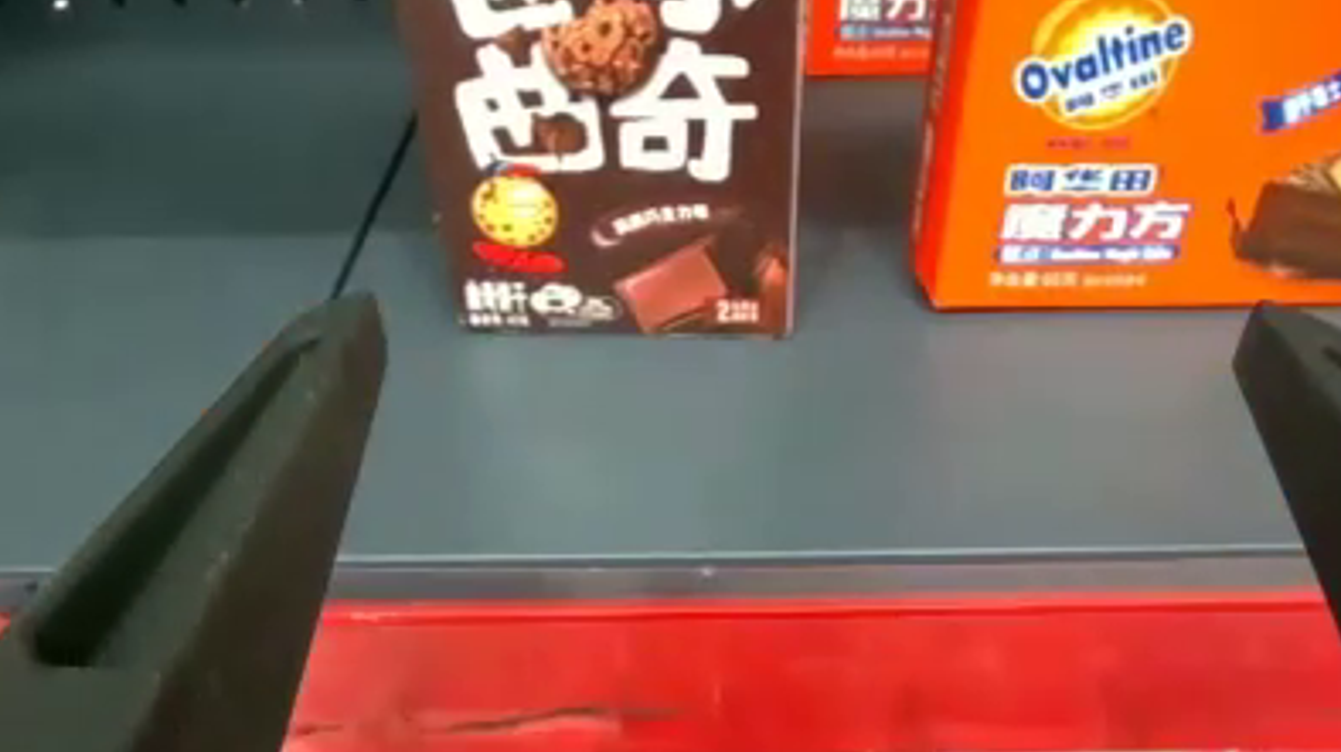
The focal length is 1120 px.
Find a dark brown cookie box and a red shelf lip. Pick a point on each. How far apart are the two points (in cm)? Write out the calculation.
Dark brown cookie box: pixel (570, 45), depth ~ 24.3 cm
Red shelf lip: pixel (784, 682), depth ~ 23.1 cm
Gap across the image ~ 14.3 cm
Depth gap = 24.3 - 23.1 = 1.2 cm
Total distance = sqrt(gap across the image**2 + depth gap**2) = sqrt(14.3**2 + 1.2**2) = 14.4 cm
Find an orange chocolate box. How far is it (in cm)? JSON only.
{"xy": [1308, 76], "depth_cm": 25.8}
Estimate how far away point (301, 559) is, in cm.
9.9
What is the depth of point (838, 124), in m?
0.388
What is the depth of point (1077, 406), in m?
0.271
